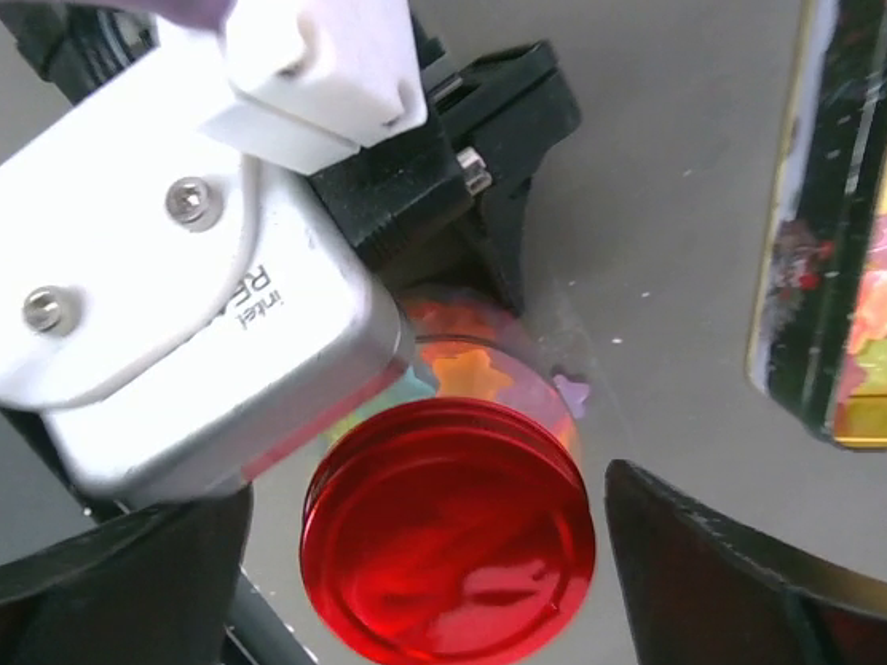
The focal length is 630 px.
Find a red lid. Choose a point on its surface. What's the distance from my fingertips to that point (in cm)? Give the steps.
Where the fingertips would meet: pixel (429, 472), depth ~ 14.9 cm
Red lid: pixel (447, 550), depth ~ 13.0 cm
Forward = object depth - fingertip depth = 13.0 - 14.9 = -1.9 cm
Right of the fingertips ~ 0.4 cm
Down from the fingertips ~ 1.4 cm
Distance = sqrt(forward**2 + right**2 + down**2) = sqrt((-1.9)**2 + 0.4**2 + 1.4**2) = 2.4 cm
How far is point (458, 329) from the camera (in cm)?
18.5
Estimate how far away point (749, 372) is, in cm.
25.2
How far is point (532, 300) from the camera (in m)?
0.242
